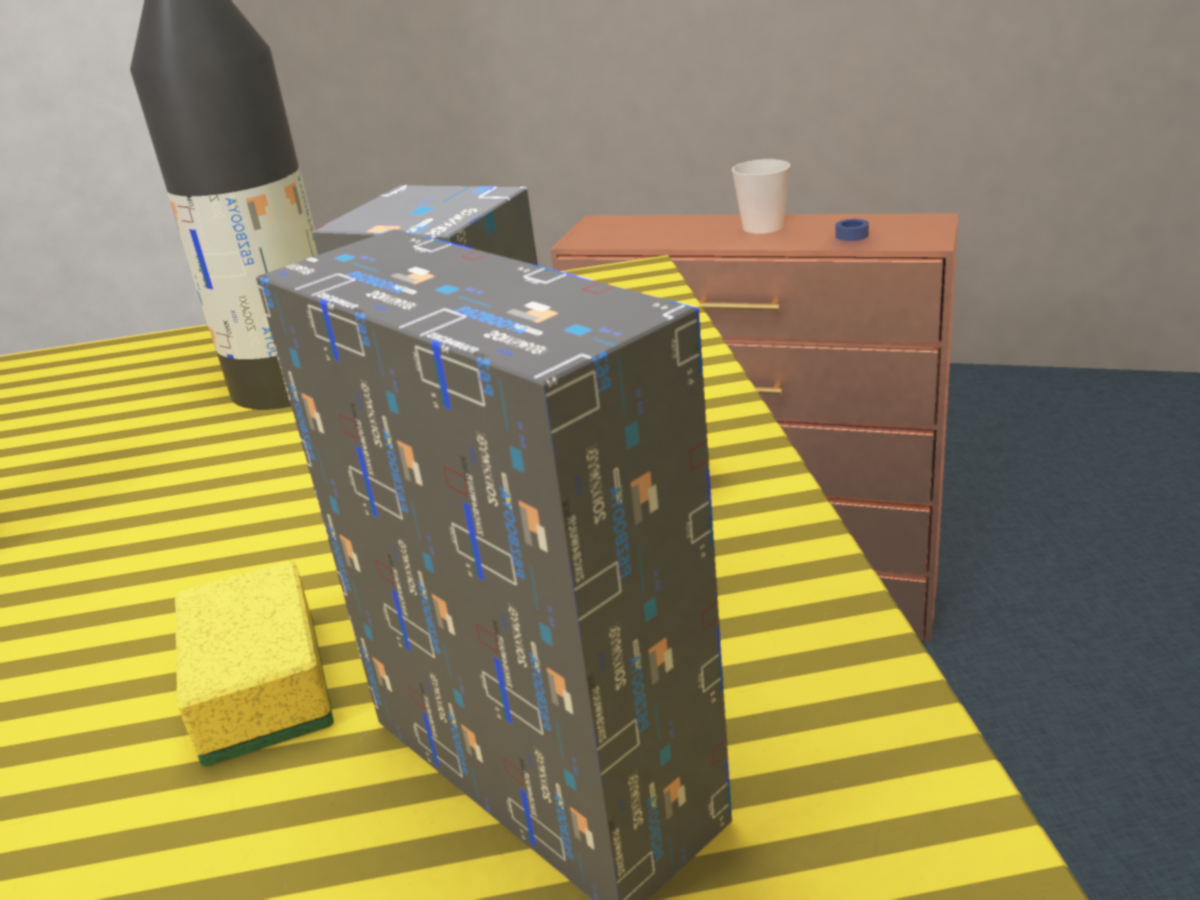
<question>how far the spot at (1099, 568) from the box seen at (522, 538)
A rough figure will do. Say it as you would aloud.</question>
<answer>One hundred ninety-seven centimetres</answer>
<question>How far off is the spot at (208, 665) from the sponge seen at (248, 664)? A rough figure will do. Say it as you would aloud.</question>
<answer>Two centimetres</answer>
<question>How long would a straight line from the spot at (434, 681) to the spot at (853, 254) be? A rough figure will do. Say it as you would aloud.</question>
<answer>One hundred thirty-two centimetres</answer>
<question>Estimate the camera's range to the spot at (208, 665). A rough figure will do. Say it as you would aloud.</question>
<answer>Forty-five centimetres</answer>
